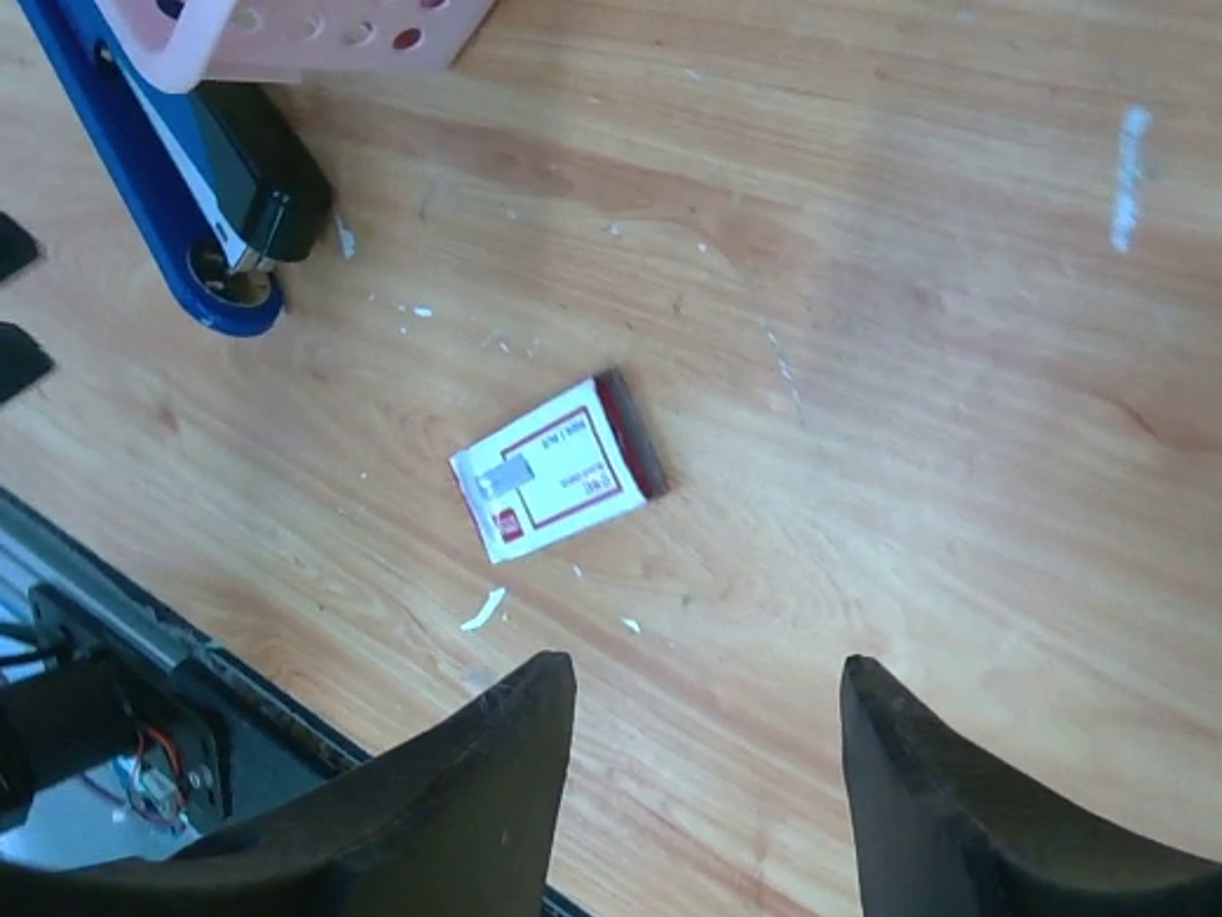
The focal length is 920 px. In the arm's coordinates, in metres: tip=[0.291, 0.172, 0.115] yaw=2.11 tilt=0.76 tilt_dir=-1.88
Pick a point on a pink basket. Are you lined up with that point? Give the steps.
Pink basket: pixel (238, 41)
Spot straight below the gripper: (928, 529)
Error right in the image: about -0.135 m
Error up in the image: about 0.110 m
Image right, in the arm's axes = (cos(yaw), sin(yaw)) = (cos(2.11), sin(2.11)) = (-0.513, 0.858)
Image up, in the arm's axes = (-sin(yaw), cos(yaw)) = (-0.858, -0.513)
Move = error right * image right + error up * image up = -0.135 * (-0.513, 0.858) + 0.110 * (-0.858, -0.513) = (-0.025, -0.172) m
Goal = tip + move = (0.291, 0.172) + (-0.025, -0.172) = (0.266, 0.000) m
Distance to move = sqrt((-0.025)^2 + (-0.172)^2) = 0.174 m
Lined up (within 0.02 m)? 0.174 >= 0.02, so no
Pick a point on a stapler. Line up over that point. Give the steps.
Stapler: pixel (226, 198)
Spot straight below the gripper: (928, 529)
Error right in the image: about -0.235 m
Error up in the image: about 0.084 m
Image right, in the arm's axes = (cos(yaw), sin(yaw)) = (cos(2.11), sin(2.11)) = (-0.513, 0.858)
Image up, in the arm's axes = (-sin(yaw), cos(yaw)) = (-0.858, -0.513)
Move = error right * image right + error up * image up = -0.235 * (-0.513, 0.858) + 0.084 * (-0.858, -0.513) = (0.048, -0.245) m
Goal = tip + move = (0.291, 0.172) + (0.048, -0.245) = (0.339, -0.073) m
Distance to move = sqrt(0.048^2 + (-0.245)^2) = 0.250 m
Lined up to begin with (within 0.02 m)? 0.250 >= 0.02, so no
